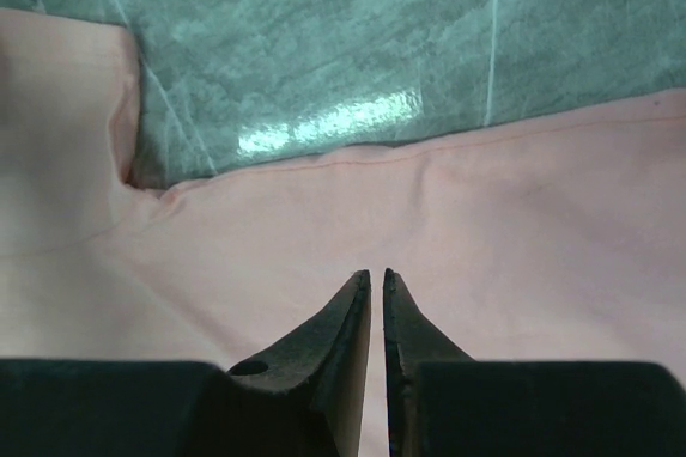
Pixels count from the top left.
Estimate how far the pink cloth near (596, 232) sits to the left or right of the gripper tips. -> Right: 10.0 centimeters.
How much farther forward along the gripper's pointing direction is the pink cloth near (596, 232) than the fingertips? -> About 5.7 centimeters.
